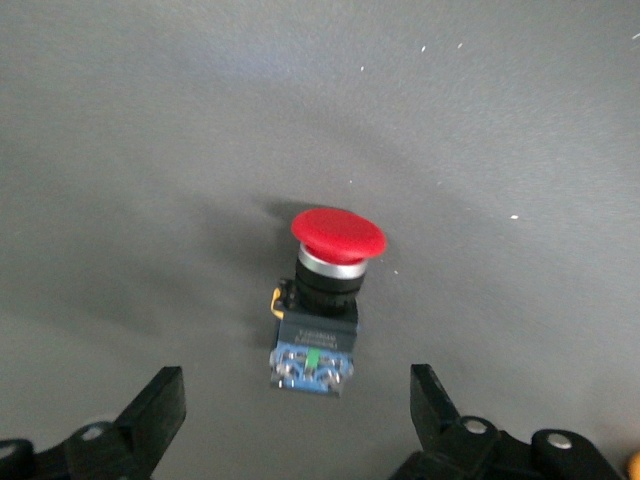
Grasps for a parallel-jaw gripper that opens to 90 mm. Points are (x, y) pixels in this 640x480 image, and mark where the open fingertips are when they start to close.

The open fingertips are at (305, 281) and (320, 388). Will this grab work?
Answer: No

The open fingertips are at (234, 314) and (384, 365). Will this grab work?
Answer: Yes

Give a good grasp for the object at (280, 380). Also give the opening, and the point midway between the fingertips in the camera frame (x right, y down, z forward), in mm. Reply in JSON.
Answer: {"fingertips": [[253, 280], [379, 307]], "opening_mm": 62, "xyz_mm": [-3, 24, 185]}

